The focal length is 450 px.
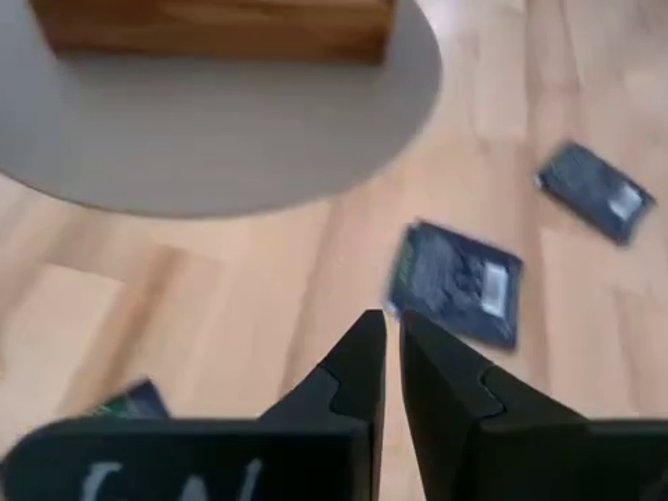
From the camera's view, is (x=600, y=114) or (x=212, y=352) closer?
(x=212, y=352)

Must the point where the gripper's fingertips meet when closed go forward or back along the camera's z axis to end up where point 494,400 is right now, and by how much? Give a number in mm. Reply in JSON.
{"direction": "back", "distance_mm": 47}

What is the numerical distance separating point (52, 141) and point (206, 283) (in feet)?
0.451

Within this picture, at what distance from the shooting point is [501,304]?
0.822 ft

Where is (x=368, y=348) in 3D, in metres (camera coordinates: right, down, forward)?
(0.006, 0.018, 0.082)

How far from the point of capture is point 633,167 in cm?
33.7

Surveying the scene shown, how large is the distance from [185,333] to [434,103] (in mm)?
247

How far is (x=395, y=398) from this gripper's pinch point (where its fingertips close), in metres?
0.125

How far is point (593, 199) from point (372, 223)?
160mm

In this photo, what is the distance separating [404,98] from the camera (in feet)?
1.126

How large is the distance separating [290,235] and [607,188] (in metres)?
0.228

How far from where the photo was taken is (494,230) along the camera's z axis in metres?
0.286

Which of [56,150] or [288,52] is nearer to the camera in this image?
[56,150]

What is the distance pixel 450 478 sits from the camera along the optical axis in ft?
0.225

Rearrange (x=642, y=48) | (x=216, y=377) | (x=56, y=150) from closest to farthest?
1. (x=216, y=377)
2. (x=56, y=150)
3. (x=642, y=48)

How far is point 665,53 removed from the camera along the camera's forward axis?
43.6 cm

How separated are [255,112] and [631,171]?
11.21 inches

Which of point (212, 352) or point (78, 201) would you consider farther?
point (78, 201)

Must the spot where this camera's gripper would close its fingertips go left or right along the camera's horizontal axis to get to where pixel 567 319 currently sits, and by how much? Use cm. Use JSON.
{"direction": "right", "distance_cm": 12.2}

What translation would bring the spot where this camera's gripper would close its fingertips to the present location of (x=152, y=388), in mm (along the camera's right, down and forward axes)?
(-98, 43, 100)

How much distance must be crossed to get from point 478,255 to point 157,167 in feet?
0.658

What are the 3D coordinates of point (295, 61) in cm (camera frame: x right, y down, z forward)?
(-2.9, -14.5, 34.9)

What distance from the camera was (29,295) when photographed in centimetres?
22.6

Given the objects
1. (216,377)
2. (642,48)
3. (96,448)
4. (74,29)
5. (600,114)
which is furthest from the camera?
(642,48)

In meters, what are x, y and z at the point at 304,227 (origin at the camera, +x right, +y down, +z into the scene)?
(-0.017, -0.014, 0.268)

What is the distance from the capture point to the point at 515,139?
336mm

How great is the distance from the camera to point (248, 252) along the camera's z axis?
0.255 m
